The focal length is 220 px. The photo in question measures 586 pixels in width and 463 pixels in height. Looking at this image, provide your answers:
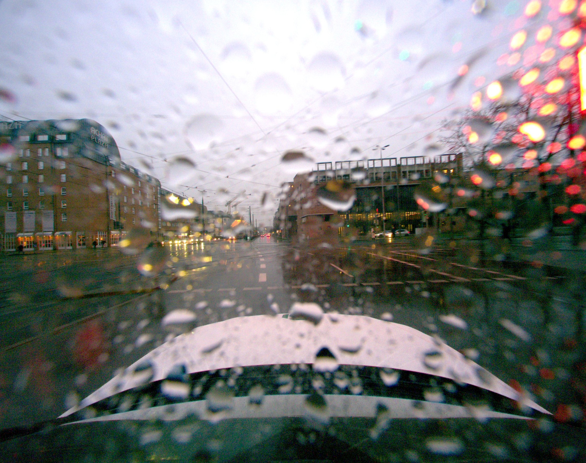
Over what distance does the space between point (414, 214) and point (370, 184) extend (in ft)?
43.2

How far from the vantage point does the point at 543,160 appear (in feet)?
78.2

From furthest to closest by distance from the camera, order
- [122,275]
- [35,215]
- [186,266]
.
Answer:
1. [35,215]
2. [186,266]
3. [122,275]

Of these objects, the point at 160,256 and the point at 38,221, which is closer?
the point at 160,256

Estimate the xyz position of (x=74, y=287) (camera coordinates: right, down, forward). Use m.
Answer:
(-7.71, 1.96, 7.58)

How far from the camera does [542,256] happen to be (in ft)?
35.8

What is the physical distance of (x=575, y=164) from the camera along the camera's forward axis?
15.1m

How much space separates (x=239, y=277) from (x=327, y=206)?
52447mm

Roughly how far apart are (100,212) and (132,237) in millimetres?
13316

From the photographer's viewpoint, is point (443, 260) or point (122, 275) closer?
point (122, 275)

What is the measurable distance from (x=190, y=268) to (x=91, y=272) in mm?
5243

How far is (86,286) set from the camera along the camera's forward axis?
788 centimetres

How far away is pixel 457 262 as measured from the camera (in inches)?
393

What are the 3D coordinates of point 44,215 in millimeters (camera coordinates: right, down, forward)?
(-48178, -2775, 41882)

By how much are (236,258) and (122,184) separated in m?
60.3

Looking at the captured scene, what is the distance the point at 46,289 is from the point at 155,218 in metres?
77.0

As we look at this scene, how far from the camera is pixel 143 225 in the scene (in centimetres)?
6683

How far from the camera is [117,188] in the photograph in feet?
183

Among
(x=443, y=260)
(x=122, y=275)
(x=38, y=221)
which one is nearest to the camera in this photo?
(x=122, y=275)

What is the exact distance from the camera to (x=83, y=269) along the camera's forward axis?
499 inches

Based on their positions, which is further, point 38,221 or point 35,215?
point 38,221

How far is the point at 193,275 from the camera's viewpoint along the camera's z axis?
28.8 ft

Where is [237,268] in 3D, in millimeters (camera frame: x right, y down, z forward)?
(-2746, 1731, 10033)
